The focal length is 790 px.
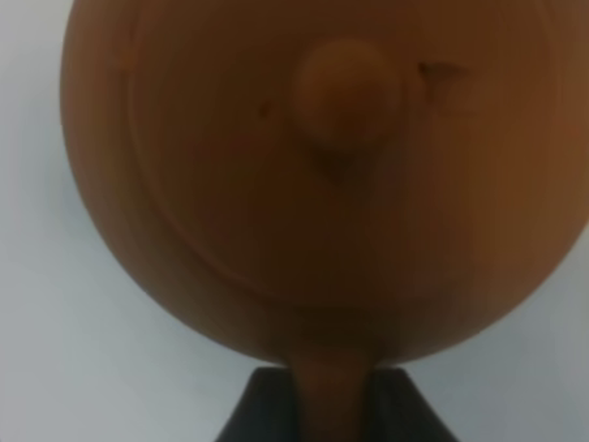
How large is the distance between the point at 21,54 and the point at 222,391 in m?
0.133

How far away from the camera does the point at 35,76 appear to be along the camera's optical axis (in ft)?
0.848

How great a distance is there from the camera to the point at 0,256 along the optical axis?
287mm

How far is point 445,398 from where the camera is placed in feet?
0.802

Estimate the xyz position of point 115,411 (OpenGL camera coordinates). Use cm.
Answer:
(-6.7, -7.2, -30.6)

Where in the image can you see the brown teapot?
[339,110]

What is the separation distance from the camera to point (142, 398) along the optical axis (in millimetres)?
299

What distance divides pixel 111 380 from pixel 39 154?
8.9cm

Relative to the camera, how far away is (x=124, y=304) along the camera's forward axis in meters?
0.283

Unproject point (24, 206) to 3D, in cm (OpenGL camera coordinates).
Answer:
(-9.3, 0.5, -27.7)

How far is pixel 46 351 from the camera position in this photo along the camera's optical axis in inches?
11.80

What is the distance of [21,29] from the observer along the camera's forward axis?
0.254 meters

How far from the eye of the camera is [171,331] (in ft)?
0.926

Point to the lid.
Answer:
(443, 189)

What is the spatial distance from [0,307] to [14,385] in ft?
0.115

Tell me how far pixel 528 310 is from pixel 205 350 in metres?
0.114
